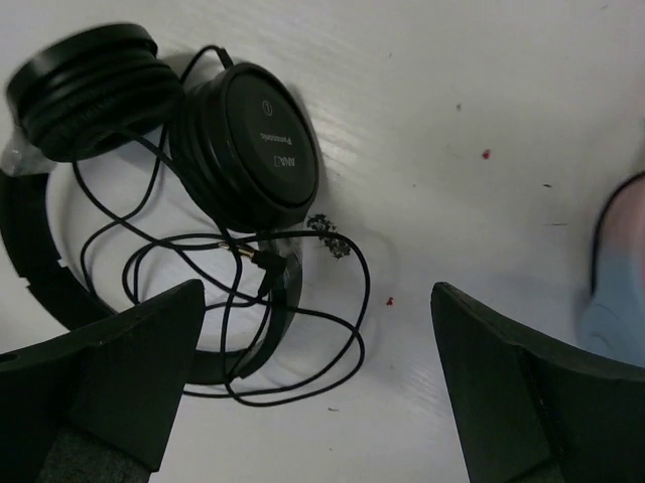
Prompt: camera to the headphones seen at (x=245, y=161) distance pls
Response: Somewhere near 0.152m.

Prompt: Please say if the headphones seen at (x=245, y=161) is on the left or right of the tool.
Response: Left, no doubt.

